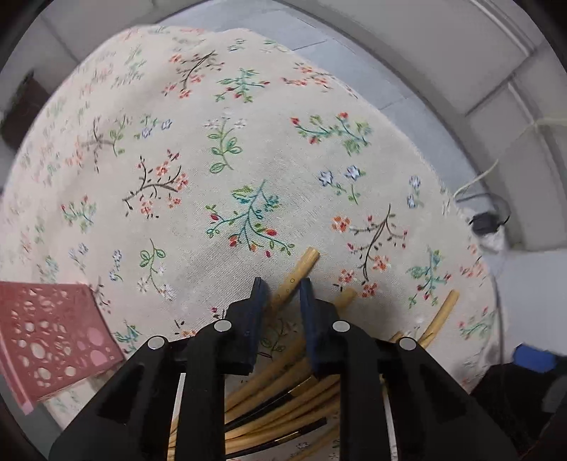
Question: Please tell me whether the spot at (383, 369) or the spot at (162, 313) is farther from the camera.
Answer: spot at (162, 313)

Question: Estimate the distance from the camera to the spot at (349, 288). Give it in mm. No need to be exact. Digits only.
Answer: 118

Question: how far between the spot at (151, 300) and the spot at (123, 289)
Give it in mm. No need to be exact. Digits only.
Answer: 26

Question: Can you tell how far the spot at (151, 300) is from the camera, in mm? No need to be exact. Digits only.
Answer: 113

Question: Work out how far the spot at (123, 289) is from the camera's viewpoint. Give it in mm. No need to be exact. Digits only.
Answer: 113

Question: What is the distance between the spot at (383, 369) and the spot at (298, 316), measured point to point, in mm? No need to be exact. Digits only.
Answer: 60

